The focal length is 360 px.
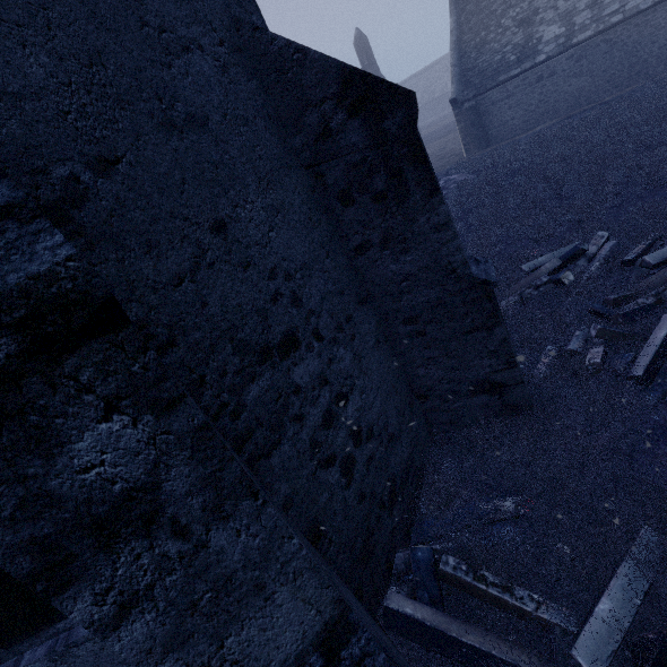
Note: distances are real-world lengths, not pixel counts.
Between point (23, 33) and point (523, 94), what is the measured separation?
24204 mm

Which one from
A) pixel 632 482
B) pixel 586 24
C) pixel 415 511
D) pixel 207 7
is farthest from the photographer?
pixel 586 24

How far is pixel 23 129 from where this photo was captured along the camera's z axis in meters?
1.69

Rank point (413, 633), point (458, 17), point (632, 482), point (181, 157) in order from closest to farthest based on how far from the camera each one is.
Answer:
point (181, 157) < point (413, 633) < point (632, 482) < point (458, 17)

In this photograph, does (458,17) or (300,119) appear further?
(458,17)

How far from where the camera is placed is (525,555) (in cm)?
324

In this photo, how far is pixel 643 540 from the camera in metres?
2.91

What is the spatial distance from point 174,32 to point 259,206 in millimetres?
1189

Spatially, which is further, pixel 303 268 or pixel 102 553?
pixel 303 268

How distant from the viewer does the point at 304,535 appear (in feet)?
9.01

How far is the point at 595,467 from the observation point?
141 inches

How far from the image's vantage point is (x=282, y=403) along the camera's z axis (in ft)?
9.02

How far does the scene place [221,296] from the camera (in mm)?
2439

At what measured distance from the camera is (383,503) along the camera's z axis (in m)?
3.67

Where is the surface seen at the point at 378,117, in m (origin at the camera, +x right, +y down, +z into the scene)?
(0.37, -1.81, 3.06)

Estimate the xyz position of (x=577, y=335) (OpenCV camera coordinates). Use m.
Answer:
(3.45, 0.03, 5.14)

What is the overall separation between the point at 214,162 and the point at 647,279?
6063mm

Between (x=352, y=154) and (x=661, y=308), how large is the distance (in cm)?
479

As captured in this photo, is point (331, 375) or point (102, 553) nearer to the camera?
point (102, 553)

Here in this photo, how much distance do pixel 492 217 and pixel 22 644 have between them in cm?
1156

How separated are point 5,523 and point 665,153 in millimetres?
13315

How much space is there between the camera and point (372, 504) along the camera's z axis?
351cm

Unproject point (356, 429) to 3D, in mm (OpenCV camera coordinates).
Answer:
(223, 923, 3472)
